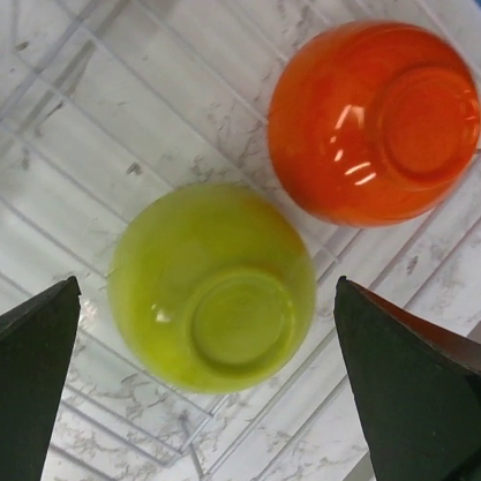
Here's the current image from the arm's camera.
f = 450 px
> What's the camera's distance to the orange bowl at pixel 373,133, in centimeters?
19 centimeters.
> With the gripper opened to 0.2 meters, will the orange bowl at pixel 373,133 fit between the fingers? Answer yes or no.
Yes.
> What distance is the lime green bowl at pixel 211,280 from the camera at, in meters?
That's 0.19 meters.
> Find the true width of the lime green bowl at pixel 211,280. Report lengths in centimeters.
I'd estimate 9 centimeters.
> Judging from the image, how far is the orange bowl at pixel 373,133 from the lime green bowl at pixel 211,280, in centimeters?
Best guess: 9 centimeters.
